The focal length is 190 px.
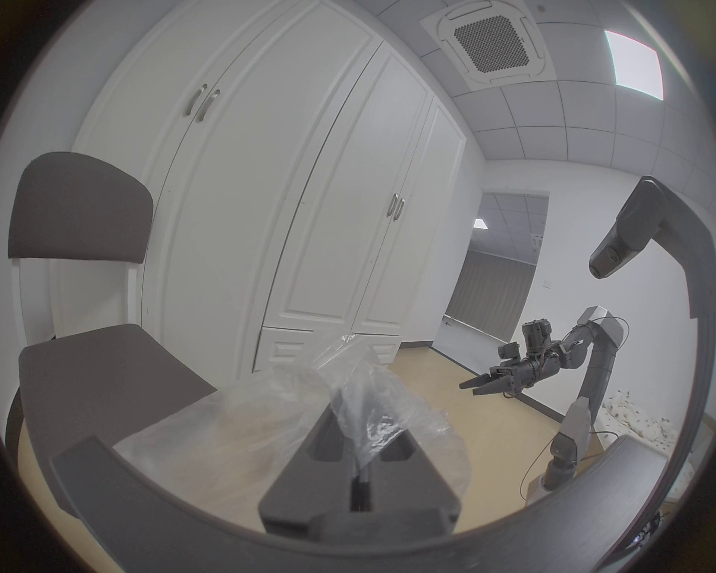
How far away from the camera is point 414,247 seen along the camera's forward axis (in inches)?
37.68

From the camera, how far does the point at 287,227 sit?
580 millimetres

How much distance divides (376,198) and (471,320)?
17.861 feet

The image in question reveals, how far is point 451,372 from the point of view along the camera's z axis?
1912mm

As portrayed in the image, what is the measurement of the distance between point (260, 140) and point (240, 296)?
0.480 meters

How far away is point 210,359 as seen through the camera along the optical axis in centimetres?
53.9

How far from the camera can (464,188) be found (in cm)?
203.5

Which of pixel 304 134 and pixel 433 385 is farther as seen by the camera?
pixel 433 385

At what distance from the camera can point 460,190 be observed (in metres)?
1.990

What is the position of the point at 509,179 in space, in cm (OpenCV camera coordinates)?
(201.9, -143.5, 196.0)

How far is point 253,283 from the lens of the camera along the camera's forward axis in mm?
568

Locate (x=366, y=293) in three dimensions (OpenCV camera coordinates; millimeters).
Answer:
(34, 25, 860)

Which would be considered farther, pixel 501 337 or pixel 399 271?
pixel 501 337

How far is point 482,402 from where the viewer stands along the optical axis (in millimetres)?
1379

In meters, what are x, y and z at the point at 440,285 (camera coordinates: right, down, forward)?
(1.016, -0.026, 2.288)

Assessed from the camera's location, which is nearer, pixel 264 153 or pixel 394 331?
pixel 264 153

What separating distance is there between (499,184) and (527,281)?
13.406 ft

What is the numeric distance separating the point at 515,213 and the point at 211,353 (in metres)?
4.660

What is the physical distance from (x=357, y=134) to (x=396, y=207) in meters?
0.341

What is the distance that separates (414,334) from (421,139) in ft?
6.589

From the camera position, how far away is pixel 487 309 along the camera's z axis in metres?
4.824

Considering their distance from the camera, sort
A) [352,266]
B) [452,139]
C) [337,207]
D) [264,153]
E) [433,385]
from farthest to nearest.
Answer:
[433,385] > [452,139] > [352,266] > [337,207] > [264,153]

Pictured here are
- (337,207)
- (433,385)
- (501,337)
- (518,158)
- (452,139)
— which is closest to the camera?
(337,207)
